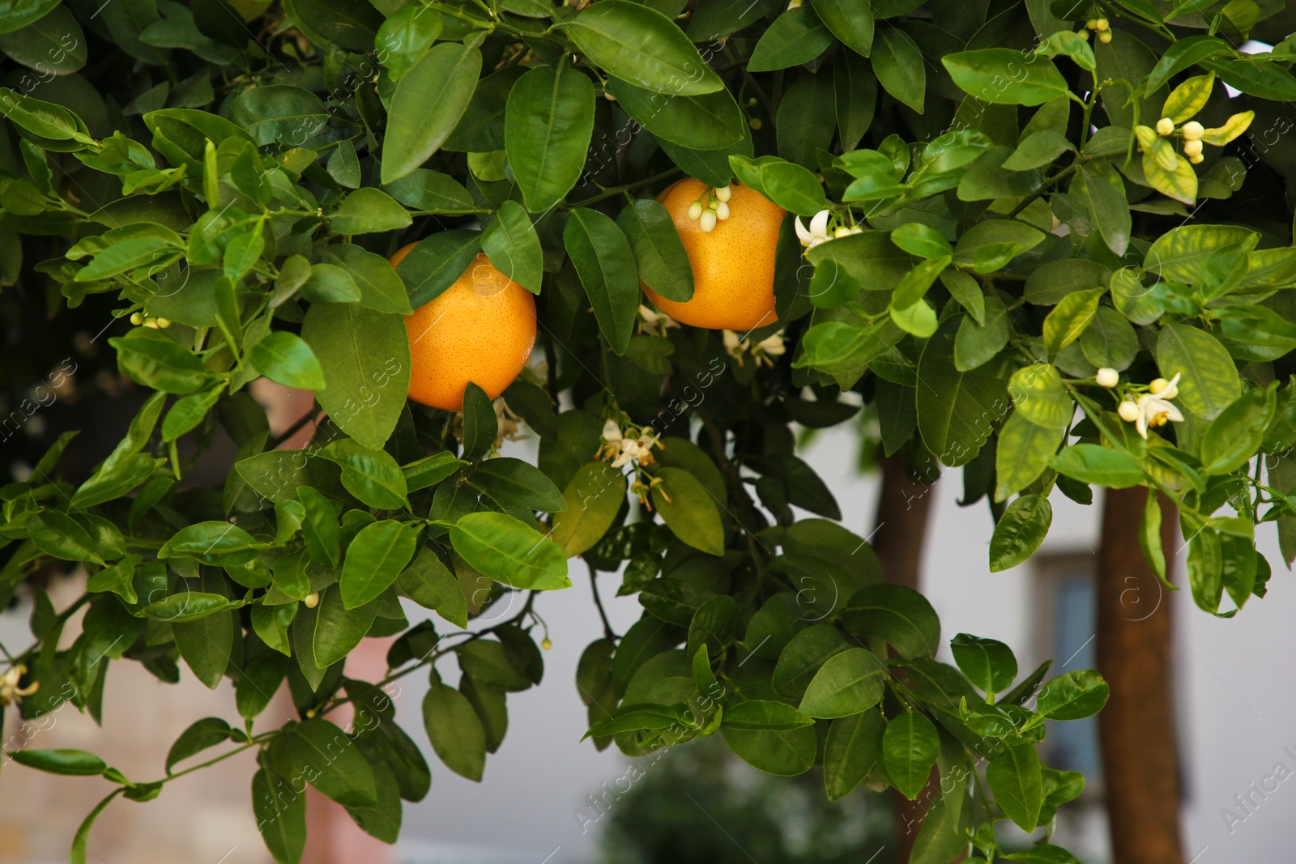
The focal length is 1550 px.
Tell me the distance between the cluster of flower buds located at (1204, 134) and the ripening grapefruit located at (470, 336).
About 34.6cm.
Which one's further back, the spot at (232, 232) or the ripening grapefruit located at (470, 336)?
The ripening grapefruit located at (470, 336), I'd say.
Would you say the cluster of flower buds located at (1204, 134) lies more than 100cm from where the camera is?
no
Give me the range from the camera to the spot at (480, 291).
Depth: 75.3cm.
